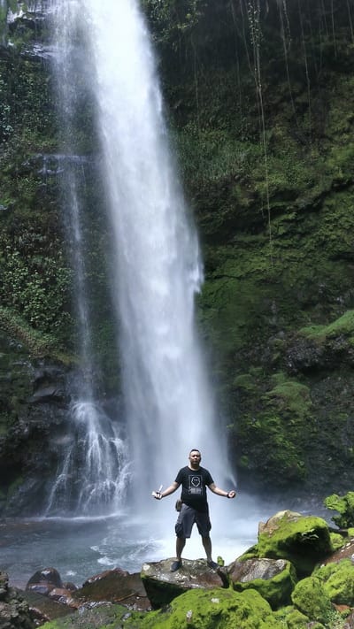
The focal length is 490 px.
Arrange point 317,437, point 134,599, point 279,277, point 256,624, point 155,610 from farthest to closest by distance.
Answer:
1. point 279,277
2. point 317,437
3. point 134,599
4. point 155,610
5. point 256,624

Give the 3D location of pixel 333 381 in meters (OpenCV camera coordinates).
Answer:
(3.98, 1.71, 12.48)

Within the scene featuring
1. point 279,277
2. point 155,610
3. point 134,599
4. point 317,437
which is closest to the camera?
point 155,610

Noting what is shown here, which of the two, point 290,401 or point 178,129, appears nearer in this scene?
point 290,401

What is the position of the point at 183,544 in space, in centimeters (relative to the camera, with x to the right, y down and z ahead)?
(7, 250, 532)

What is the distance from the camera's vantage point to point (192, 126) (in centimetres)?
1781

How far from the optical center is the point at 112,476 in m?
12.6

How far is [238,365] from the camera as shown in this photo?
14.0m

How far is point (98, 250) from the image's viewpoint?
54.1 ft

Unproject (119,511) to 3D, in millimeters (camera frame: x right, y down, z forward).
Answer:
(-1394, 4821, 11969)

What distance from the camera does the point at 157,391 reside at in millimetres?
14055

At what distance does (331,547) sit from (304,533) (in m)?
0.45

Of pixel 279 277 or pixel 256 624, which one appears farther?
pixel 279 277

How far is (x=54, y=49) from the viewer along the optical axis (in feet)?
62.1

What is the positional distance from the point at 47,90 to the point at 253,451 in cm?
1517

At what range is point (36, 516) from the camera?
11.9 meters

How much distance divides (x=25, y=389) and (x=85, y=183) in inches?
301

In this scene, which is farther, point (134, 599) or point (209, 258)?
point (209, 258)

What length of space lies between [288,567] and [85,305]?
11.9 m

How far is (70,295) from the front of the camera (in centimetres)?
1586

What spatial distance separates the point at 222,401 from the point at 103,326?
473cm

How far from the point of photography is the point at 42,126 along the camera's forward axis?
59.8 ft

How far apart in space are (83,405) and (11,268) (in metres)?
5.30
